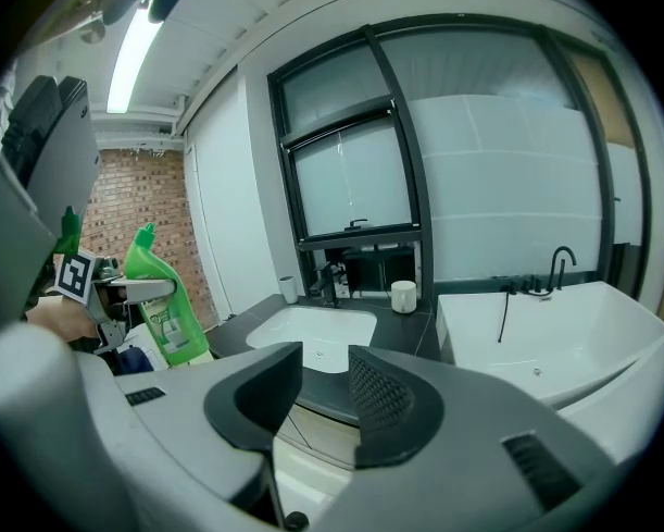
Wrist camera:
### what is distance of pixel (216, 289) to the camera
Measure in cm. Leave out the unit.
166.6

### Which is closer to the camera if you compare pixel (347, 337) and pixel (362, 206)?
pixel (347, 337)

### Say the depth of pixel (178, 203). Measure in cm. Leave out the unit.
141.8

### Compare pixel (216, 139) with pixel (395, 148): which one is closer to the camera?
pixel (395, 148)

### Checking: how far is pixel (372, 217) from my camera right now? Measure in cm. Leave out the unit.
106.4

### If I drew a straight line from pixel (395, 148) to pixel (372, 217), how long would it be? Measure in cm. Leave out the unit.
47.0

